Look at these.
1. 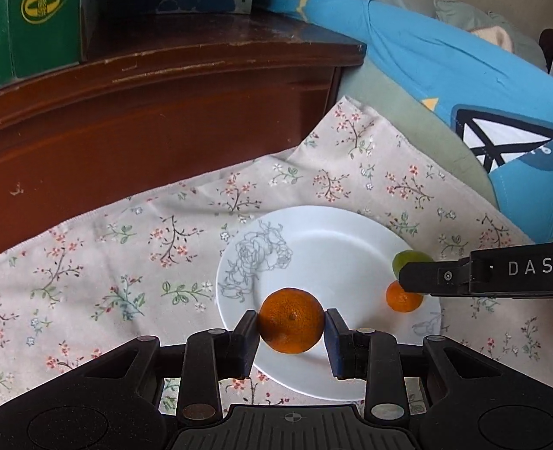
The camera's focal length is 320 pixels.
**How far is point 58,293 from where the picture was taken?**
241 millimeters from the camera.

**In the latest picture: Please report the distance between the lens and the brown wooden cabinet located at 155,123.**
It's 285 millimeters away.

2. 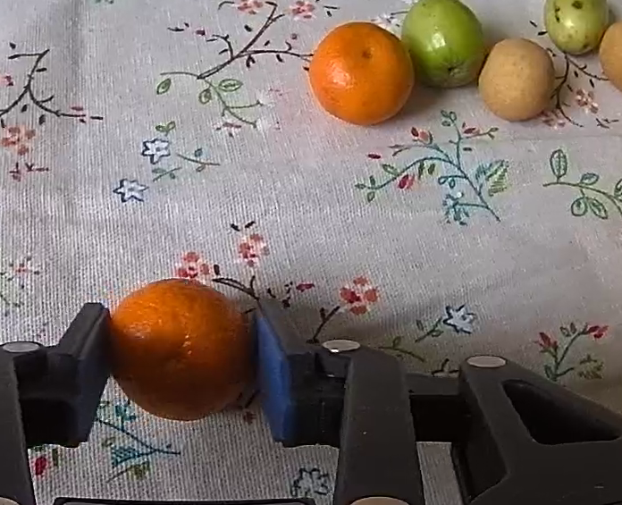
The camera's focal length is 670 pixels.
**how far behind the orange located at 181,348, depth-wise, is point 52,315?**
Roughly 36 millimeters.

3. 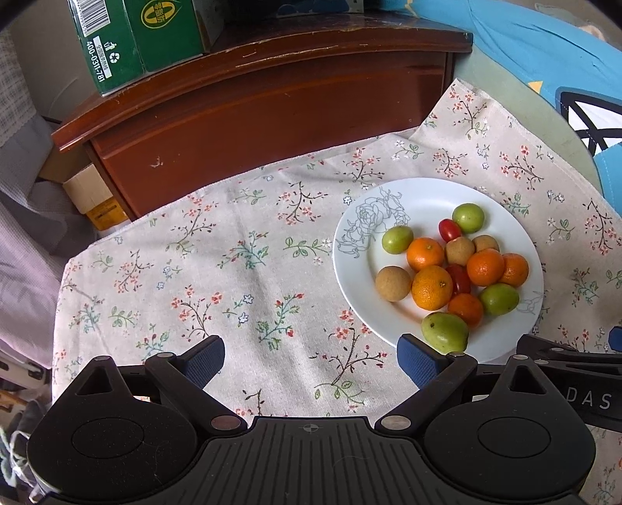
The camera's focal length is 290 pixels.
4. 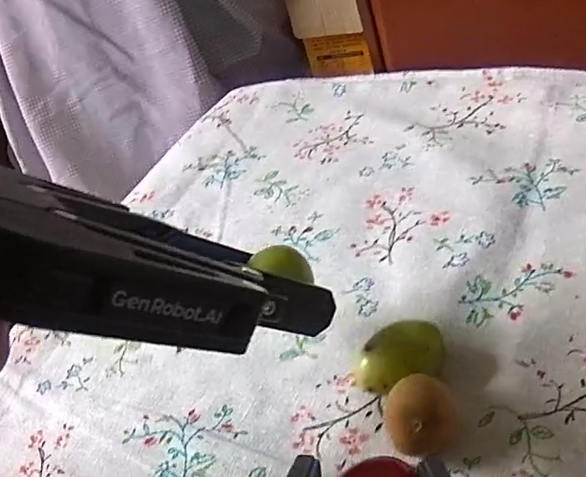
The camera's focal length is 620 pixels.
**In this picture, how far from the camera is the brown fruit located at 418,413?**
That's 208 millimeters.

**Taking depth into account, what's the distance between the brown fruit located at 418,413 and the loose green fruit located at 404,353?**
Around 28 millimeters, point to point.

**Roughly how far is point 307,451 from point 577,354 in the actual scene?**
About 115 millimeters apart.

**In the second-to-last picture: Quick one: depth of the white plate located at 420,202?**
Looks like 289 millimeters.

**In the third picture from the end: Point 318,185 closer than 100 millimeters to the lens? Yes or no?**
No

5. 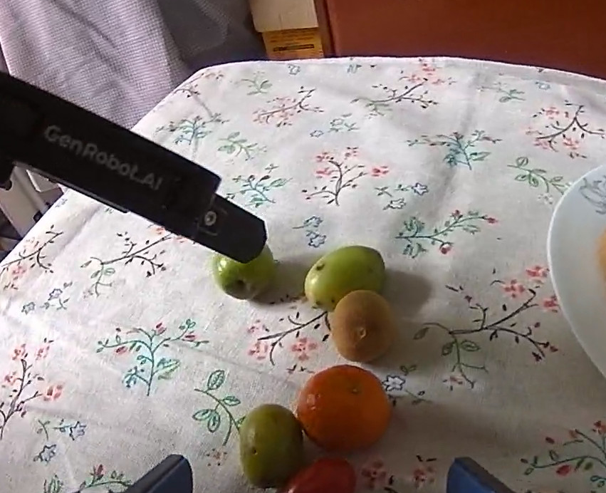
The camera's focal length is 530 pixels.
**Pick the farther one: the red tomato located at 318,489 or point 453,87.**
Looks like point 453,87.

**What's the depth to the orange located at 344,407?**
Depth: 177 millimeters.

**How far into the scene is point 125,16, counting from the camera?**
Roughly 552 millimeters.

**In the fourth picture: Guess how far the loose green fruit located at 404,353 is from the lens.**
Depth: 230 millimeters.

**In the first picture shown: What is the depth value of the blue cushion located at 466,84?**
I'd estimate 256 millimeters.

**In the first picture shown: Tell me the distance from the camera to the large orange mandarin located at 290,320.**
Estimated at 137 millimeters.

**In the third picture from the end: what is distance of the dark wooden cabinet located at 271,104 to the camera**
Approximately 273 millimeters.

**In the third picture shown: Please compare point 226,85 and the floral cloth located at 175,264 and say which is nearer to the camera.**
Point 226,85 is nearer the lens.

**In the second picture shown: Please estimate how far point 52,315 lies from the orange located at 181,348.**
roughly 55 millimeters

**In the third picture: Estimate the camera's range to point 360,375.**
Maybe 205 millimeters.

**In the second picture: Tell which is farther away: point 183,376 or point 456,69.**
I'd go with point 456,69.

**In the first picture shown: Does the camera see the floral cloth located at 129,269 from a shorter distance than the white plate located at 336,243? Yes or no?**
Yes

